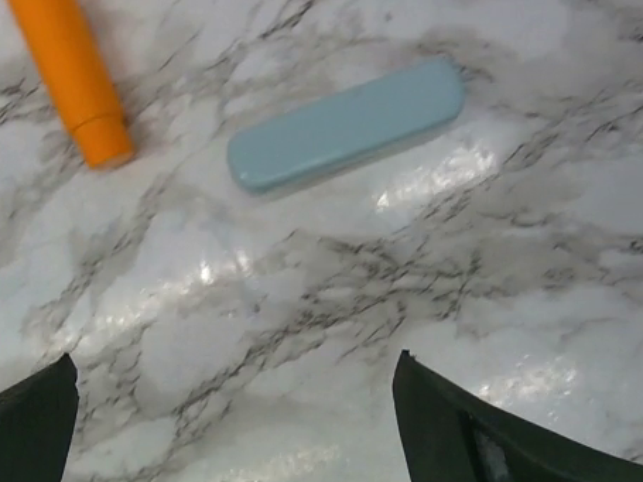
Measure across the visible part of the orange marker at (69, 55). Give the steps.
Real span: about 3.0 cm
Endpoints: (40, 69), (95, 44)
Apparent span = sqrt((95 - 40)^2 + (69 - 44)^2) = 60 px
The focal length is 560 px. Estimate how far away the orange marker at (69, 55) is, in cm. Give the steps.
Distance = focal length * real span / apparent span = 560 * 3.0 / 60 = 28.0 cm
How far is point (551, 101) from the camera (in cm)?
25.8
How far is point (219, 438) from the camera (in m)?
0.311
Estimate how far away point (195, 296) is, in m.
0.303
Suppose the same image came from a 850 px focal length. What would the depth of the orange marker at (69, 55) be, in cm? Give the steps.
Distance = focal length * real span / apparent span = 850 * 3.0 / 60 = 42.5 cm
